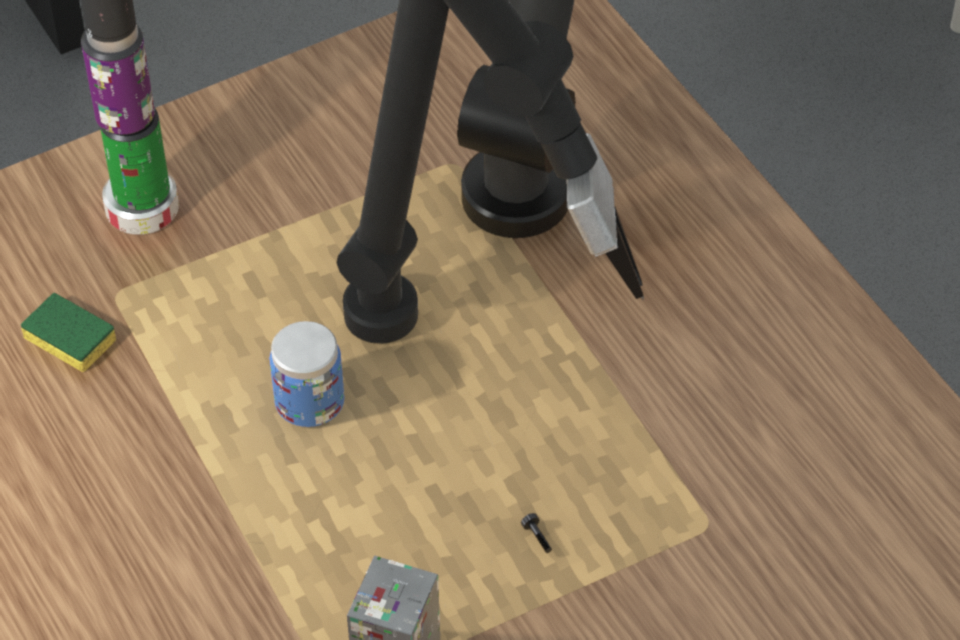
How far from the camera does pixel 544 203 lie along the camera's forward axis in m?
2.71

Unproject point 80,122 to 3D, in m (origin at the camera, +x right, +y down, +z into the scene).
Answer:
(-0.628, -0.311, 3.734)

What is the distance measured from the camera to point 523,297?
2.67 metres

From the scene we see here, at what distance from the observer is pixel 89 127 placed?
12.227 ft

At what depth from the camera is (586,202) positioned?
89.33 inches

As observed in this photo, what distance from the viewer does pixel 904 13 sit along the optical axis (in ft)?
12.72

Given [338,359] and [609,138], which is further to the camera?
[609,138]

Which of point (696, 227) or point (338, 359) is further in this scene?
point (696, 227)

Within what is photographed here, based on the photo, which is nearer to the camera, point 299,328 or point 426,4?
point 426,4

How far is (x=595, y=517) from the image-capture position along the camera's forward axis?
2.48 m

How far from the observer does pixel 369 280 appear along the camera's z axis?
255.1cm

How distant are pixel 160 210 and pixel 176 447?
315 mm

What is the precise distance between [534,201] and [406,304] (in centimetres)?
20.9

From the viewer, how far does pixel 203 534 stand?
2.47m

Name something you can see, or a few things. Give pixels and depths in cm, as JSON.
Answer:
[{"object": "jar", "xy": [306, 374], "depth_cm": 248.4}, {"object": "sponge", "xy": [68, 332], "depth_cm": 261.0}]

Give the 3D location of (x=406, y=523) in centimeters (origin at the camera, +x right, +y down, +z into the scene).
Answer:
(-7.7, 21.2, 247.8)

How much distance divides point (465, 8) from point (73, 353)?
2.186 ft

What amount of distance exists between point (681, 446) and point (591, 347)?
6.45 inches
